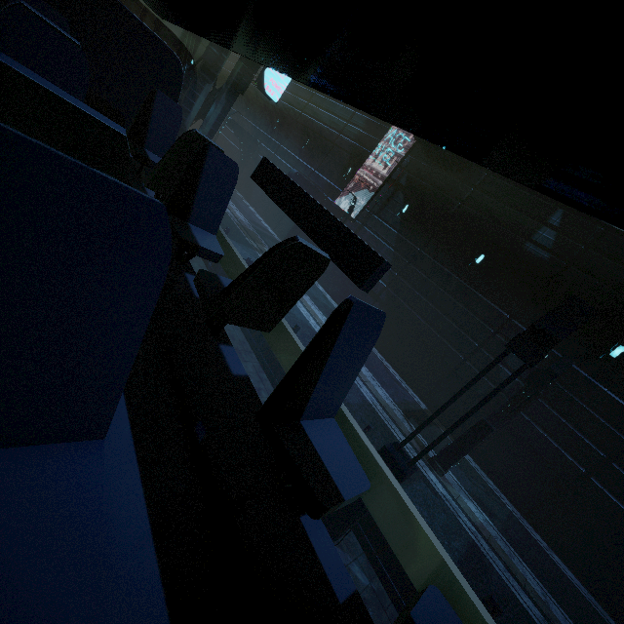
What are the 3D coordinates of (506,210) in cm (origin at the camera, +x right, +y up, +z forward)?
(975, 511, 1564)

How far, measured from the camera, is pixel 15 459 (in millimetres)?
736

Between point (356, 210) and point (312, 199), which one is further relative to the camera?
point (356, 210)

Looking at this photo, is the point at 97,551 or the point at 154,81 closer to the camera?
the point at 97,551

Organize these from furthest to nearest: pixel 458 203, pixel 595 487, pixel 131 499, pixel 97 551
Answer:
1. pixel 458 203
2. pixel 595 487
3. pixel 131 499
4. pixel 97 551

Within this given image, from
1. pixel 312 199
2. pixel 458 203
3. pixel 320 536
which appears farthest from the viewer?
pixel 458 203

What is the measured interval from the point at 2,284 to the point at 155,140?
13.8 feet

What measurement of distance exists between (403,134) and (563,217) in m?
11.2

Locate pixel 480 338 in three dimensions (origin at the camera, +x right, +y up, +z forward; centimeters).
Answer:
(817, -130, 1515)

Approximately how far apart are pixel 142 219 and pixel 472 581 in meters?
10.5

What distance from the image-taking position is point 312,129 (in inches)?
1025

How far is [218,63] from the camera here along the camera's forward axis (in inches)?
346

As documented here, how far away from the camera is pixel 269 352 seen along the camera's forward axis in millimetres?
8820

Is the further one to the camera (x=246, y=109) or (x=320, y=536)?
(x=246, y=109)

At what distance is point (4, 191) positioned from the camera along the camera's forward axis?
54 centimetres

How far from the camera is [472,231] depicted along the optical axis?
16.6 m

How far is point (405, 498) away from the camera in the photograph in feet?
5.59

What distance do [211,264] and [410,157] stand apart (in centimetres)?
1511

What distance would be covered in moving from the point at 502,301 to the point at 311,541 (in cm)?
1652

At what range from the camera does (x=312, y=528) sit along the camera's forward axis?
5.02ft

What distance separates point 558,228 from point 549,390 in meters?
7.28

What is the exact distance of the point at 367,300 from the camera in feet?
64.5

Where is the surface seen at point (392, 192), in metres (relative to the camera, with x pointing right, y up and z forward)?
(5.21, 7.73, 20.20)
